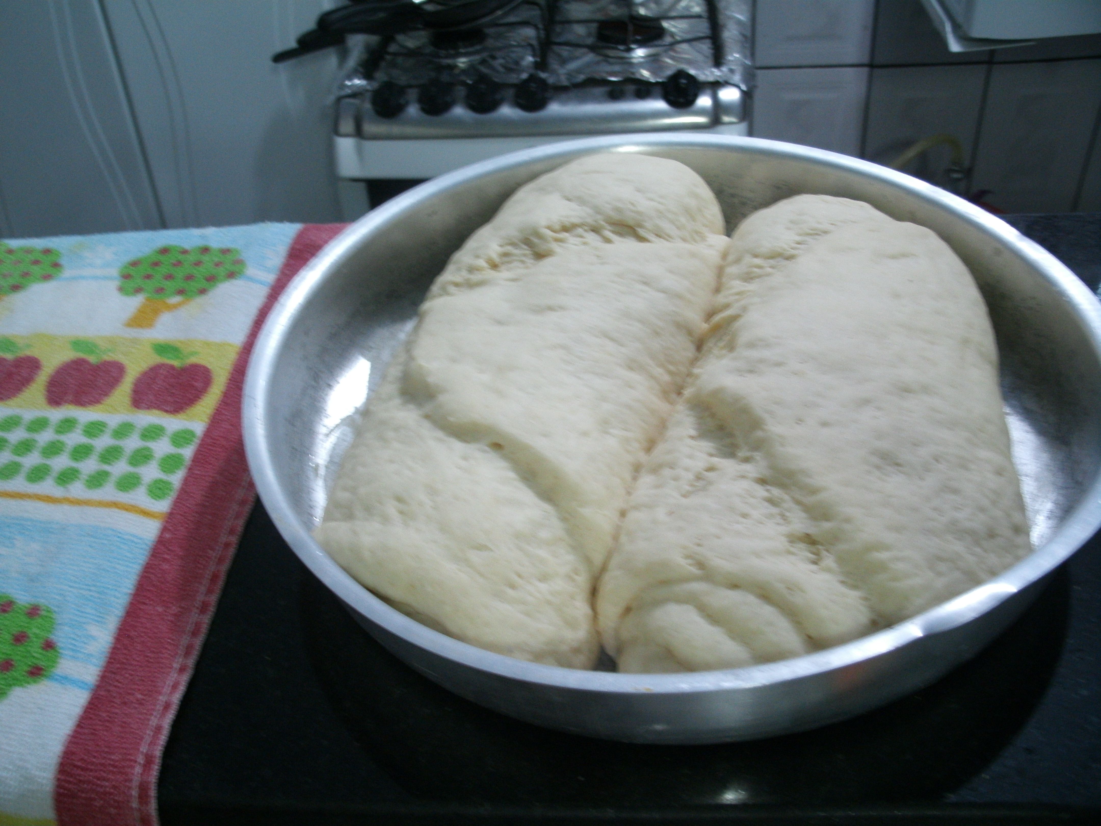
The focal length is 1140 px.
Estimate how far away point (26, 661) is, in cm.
47.4
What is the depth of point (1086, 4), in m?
0.699
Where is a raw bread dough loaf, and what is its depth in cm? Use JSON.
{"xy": [532, 405], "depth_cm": 47.6}
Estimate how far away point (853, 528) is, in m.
0.431
